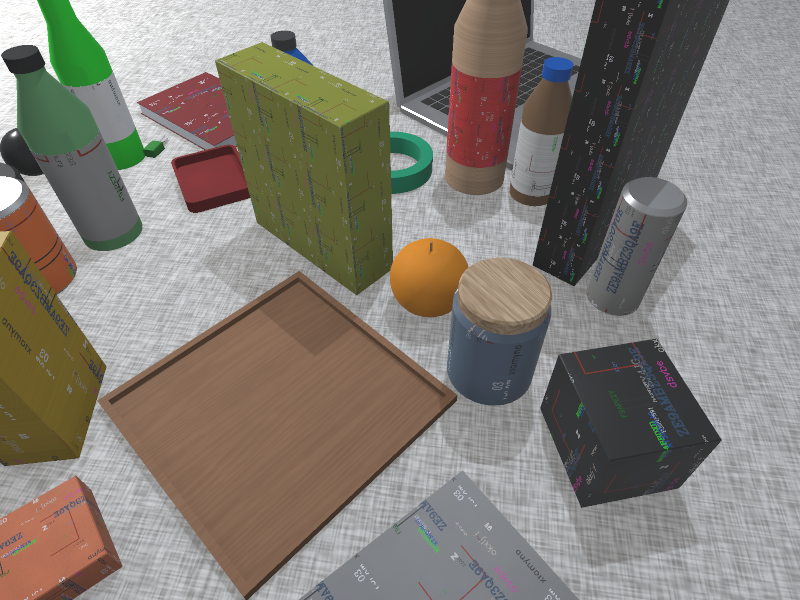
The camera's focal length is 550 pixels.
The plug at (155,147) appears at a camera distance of 74 centimeters.
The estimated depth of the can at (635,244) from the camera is 48 centimeters.
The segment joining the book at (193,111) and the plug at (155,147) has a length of 9 centimeters.
